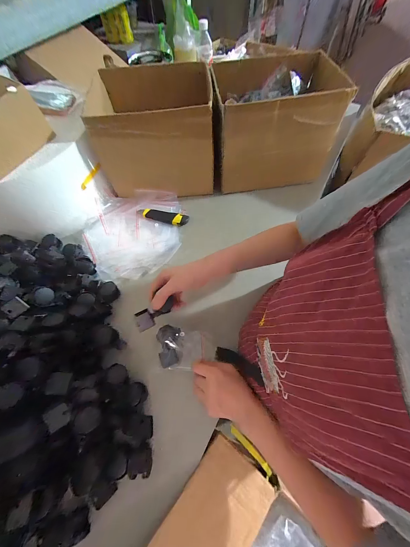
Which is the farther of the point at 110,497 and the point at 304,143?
the point at 304,143

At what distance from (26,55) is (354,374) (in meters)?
1.180

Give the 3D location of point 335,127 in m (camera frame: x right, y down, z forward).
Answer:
(0.336, -0.376, 0.532)

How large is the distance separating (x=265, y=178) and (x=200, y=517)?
31.28 inches

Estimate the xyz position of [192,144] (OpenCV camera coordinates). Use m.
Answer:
(-0.033, -0.336, 0.539)

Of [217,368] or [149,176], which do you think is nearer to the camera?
[217,368]

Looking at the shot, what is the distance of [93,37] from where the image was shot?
0.747 metres

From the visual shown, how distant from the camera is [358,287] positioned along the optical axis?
0.198 metres

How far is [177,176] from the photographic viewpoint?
658 millimetres

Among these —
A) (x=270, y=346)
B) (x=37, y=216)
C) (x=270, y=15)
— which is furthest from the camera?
(x=270, y=15)

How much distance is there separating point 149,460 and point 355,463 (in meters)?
0.357

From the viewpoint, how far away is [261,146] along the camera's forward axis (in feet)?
1.798

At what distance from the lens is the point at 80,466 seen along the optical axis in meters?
0.341

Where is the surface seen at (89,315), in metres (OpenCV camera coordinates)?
(-0.261, 0.094, 0.466)

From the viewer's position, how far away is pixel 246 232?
0.649 metres

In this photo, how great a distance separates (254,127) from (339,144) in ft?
0.857

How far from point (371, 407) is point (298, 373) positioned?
0.231 ft

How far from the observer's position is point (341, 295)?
0.681 feet

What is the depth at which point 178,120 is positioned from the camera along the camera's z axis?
1.566 feet

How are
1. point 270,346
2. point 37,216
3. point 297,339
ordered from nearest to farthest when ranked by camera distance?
point 297,339, point 270,346, point 37,216

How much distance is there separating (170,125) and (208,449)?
2.281 ft

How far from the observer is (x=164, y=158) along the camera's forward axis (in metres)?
0.583

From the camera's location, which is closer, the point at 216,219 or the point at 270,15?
the point at 216,219
